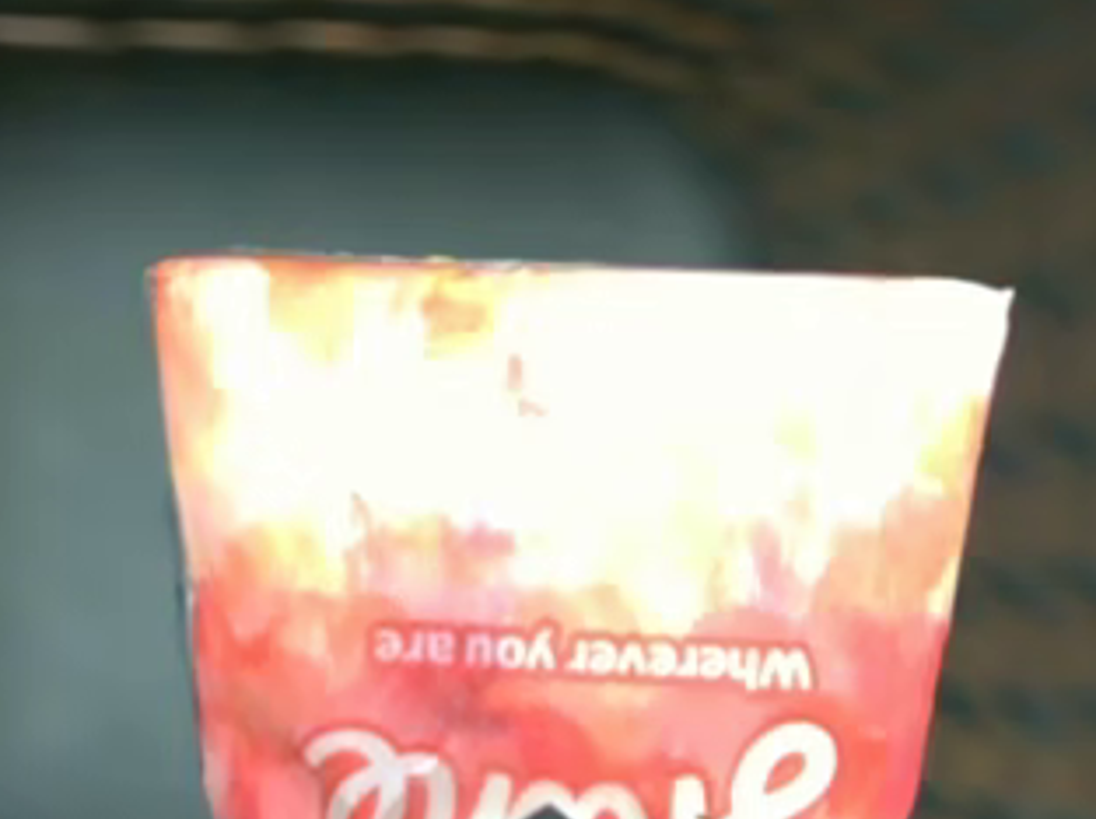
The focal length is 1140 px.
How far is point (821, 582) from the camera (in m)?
0.064
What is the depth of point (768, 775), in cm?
6.6
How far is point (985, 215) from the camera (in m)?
0.269
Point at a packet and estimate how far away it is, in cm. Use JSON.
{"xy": [576, 491], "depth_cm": 6.3}
